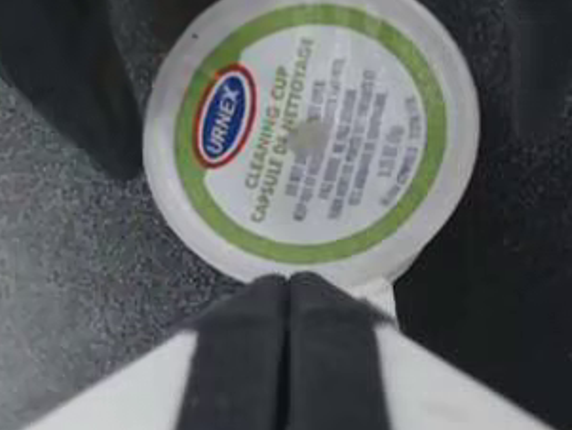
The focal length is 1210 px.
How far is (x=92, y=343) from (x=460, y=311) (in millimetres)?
66

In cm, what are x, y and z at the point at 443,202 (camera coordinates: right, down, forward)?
(2.3, -0.2, 17.5)

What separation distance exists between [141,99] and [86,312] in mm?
41

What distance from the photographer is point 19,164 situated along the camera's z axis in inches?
9.00

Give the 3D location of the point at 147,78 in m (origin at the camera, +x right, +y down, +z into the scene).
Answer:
(-0.026, -0.025, 0.230)

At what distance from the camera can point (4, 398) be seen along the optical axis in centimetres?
21.6

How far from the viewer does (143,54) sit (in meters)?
0.23

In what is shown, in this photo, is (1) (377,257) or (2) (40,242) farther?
(2) (40,242)

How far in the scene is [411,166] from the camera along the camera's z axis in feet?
0.58

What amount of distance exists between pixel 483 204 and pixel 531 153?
12 millimetres

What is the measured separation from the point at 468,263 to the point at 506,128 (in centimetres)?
2.6

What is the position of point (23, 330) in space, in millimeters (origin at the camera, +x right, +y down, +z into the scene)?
(-48, 21, 219)

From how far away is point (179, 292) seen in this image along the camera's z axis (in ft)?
0.71

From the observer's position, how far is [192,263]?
219mm

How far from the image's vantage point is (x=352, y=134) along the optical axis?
0.598 feet

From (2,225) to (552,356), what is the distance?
0.10 m

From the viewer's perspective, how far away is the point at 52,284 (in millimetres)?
221

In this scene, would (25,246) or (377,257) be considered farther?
(25,246)

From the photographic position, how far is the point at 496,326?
20.9cm

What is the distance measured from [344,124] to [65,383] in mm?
73
